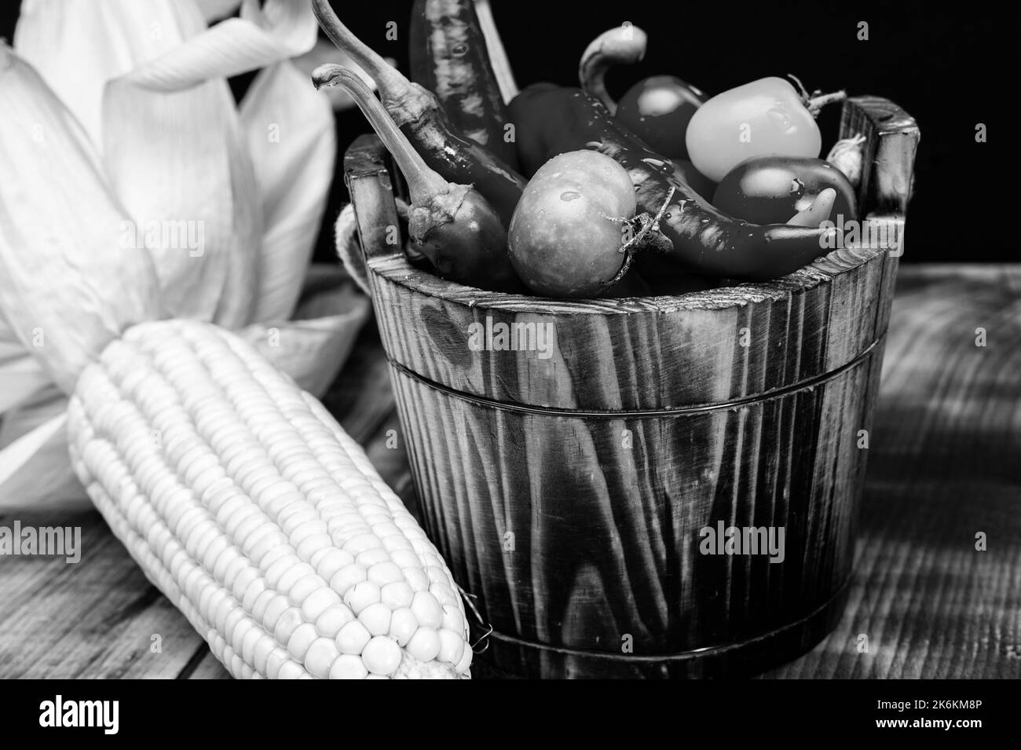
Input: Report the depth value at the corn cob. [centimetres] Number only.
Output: 55.8
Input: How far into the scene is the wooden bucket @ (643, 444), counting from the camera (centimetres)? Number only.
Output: 52.4
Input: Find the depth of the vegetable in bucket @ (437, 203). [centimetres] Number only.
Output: 55.1
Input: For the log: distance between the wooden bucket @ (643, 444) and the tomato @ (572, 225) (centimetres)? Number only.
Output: 6.5
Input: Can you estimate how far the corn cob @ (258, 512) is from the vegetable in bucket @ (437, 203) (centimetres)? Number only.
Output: 10.8
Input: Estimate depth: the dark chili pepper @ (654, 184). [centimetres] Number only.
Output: 57.1
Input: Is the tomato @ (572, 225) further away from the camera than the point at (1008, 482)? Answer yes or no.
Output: No.
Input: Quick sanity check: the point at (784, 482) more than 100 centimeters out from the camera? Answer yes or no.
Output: No.
